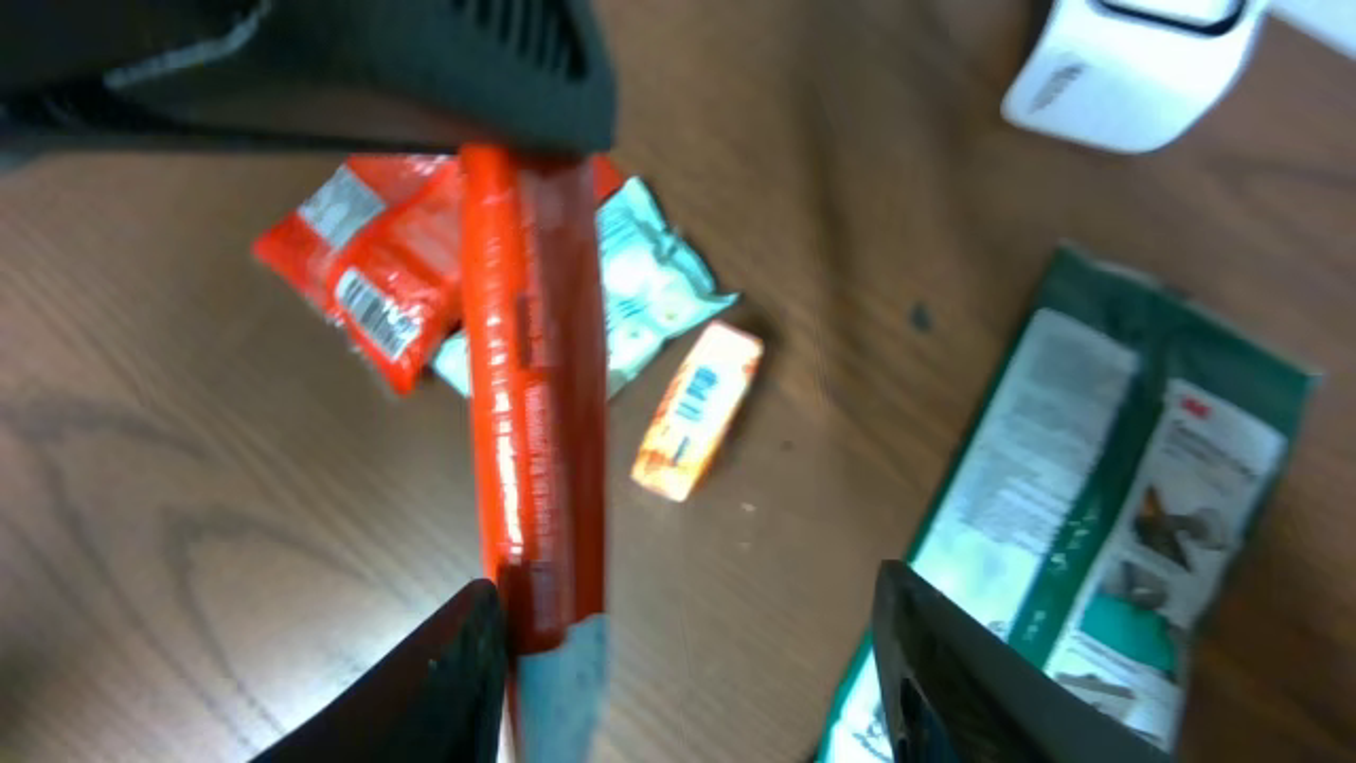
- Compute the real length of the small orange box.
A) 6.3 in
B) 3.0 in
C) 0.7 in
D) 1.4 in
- B) 3.0 in
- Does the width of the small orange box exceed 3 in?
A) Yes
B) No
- B) No
